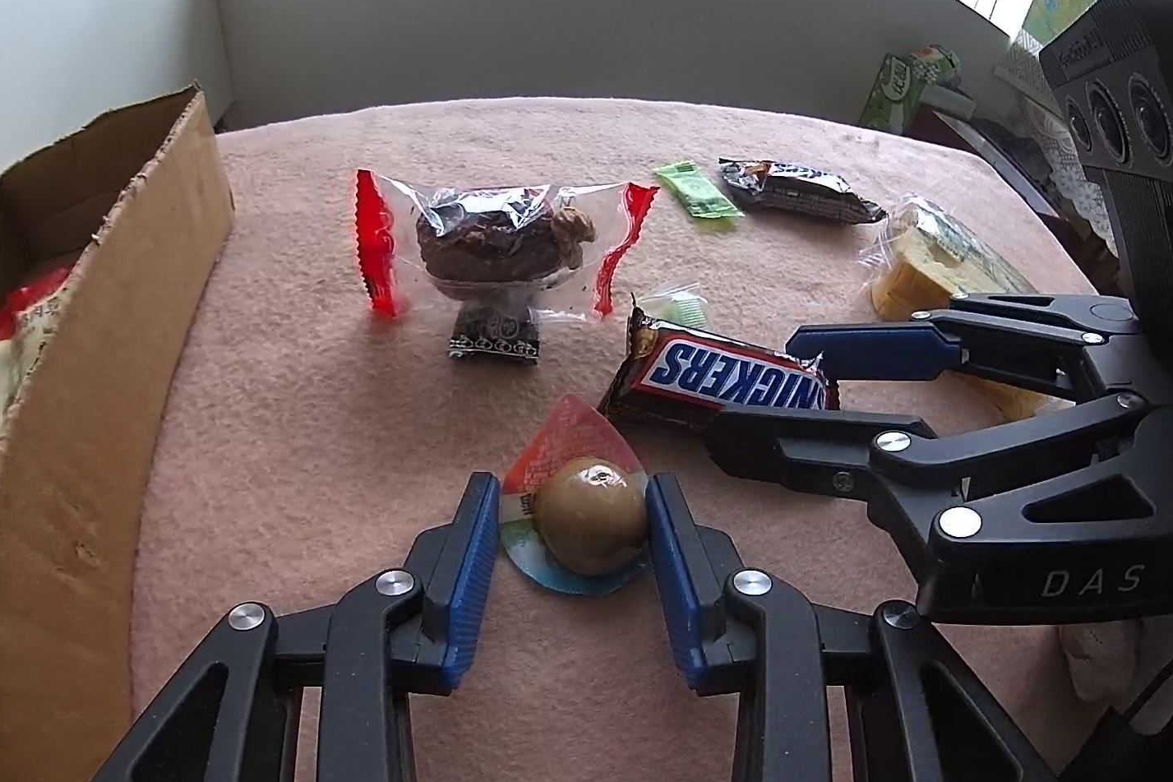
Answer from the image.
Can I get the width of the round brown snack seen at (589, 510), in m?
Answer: My estimate is 0.025 m.
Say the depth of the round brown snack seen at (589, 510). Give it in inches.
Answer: I'd estimate 4.2 in.
